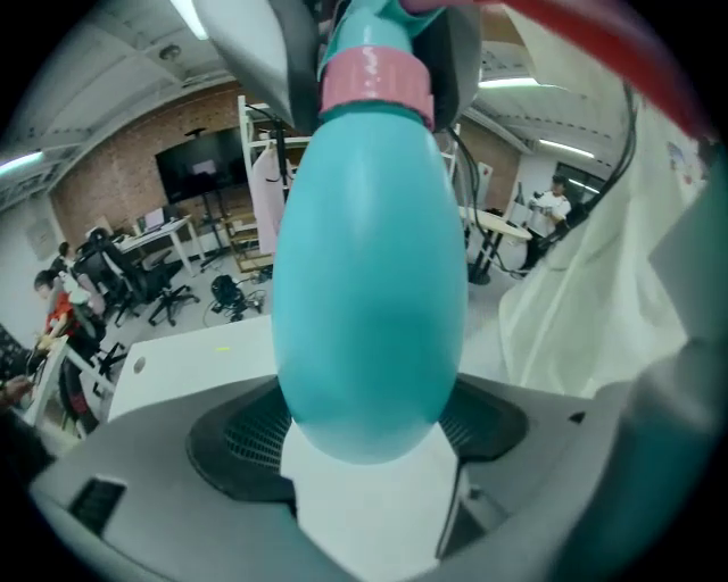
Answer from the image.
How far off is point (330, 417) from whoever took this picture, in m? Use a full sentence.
Along the camera's viewing axis, point (330, 417) is 0.05 m out.
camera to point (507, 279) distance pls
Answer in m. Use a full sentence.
The depth of point (507, 279) is 2.06 m.
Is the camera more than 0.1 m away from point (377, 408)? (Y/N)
N
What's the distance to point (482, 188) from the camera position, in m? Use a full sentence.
In camera coordinates, point (482, 188) has a depth of 2.75 m.
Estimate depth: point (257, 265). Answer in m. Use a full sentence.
The image puts point (257, 265) at a depth of 1.99 m.
